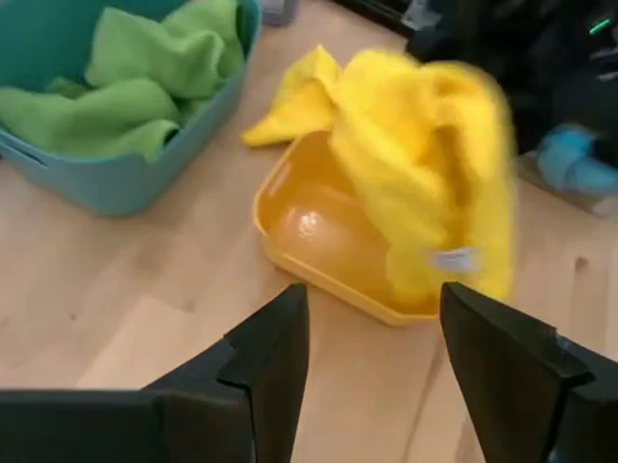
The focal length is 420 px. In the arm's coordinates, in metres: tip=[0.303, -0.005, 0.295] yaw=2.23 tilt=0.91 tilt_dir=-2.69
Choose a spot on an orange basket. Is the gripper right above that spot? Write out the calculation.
Orange basket: at (319, 246)
Where the gripper would land: (259, 430)
Offset right in the image ≈ 0.048 m
Offset up in the image ≈ 0.183 m
Image right, in the arm's axes = (cos(yaw), sin(yaw)) = (cos(2.23), sin(2.23)) = (-0.612, 0.790)
Image up, in the arm's axes = (-sin(yaw), cos(yaw)) = (-0.790, -0.612)
Move = offset right × image right + offset up × image up = 0.048 × (-0.612, 0.790) + 0.183 × (-0.790, -0.612) = (-0.174, -0.074) m
Goal = tip + move = (0.303, -0.005) + (-0.174, -0.074) = (0.129, -0.079) m
Length of the move = √((-0.174)² + (-0.074)²) = 0.189 m
Lined up (within 0.02 m)? 0.189 ≥ 0.02, so no
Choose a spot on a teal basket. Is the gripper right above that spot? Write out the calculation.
Teal basket: at (88, 179)
Where the gripper would land: (259, 430)
Offset right in the image ≈ -0.165 m
Offset up in the image ≈ 0.174 m
Image right, in the arm's axes = (cos(yaw), sin(yaw)) = (cos(2.23), sin(2.23)) = (-0.612, 0.790)
Image up, in the arm's axes = (-sin(yaw), cos(yaw)) = (-0.790, -0.612)
Move = offset right × image right + offset up × image up = -0.165 × (-0.612, 0.790) + 0.174 × (-0.790, -0.612) = (-0.036, -0.237) m
Goal = tip + move = (0.303, -0.005) + (-0.036, -0.237) = (0.267, -0.242) m
Length of the move = √((-0.036)² + (-0.237)²) = 0.240 m
Lined up (within 0.02 m)? 0.240 ≥ 0.02, so no
